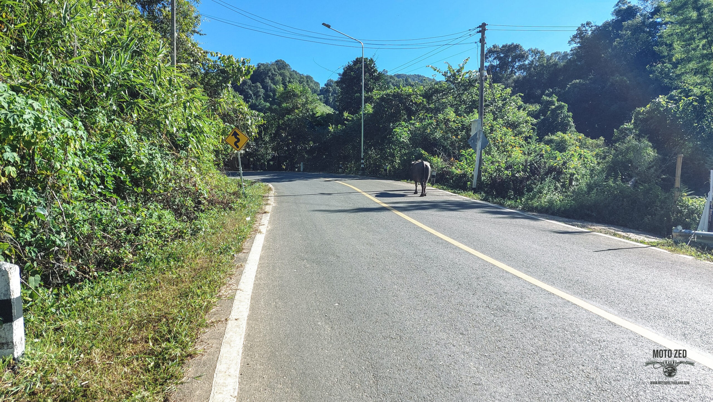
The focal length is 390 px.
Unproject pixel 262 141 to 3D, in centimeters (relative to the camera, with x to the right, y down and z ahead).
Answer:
(-985, -628, 4050)

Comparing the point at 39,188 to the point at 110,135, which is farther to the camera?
the point at 110,135

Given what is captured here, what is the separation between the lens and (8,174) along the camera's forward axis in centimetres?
378

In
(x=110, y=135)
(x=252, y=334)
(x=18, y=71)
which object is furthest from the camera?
(x=110, y=135)

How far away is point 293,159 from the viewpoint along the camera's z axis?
44000mm

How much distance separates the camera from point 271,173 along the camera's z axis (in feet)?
110

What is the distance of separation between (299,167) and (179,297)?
130ft

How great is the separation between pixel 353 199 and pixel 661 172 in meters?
12.4

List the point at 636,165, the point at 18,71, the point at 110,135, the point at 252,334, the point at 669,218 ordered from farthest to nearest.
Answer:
the point at 636,165, the point at 669,218, the point at 110,135, the point at 18,71, the point at 252,334

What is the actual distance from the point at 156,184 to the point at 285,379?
471cm

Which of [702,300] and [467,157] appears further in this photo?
[467,157]

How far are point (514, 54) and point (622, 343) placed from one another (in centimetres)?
7805

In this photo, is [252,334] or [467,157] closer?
[252,334]

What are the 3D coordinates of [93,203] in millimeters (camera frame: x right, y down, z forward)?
(-3677, 29, 5383)

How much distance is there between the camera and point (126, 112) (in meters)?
6.05

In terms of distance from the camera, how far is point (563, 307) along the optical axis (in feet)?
13.0

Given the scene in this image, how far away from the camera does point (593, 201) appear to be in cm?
1092

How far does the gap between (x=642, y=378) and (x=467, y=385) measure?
124 cm

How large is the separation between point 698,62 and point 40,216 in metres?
25.6

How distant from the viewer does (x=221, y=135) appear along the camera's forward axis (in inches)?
437

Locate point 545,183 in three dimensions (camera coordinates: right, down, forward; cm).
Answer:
(676, -64, 1377)

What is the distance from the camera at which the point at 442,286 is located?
15.2 feet

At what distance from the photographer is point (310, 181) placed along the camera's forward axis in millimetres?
22578
